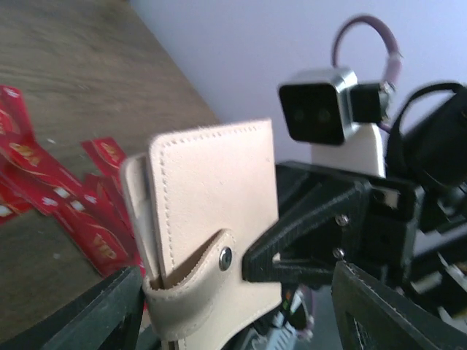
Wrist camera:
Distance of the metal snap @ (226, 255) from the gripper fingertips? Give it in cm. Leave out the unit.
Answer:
2.6
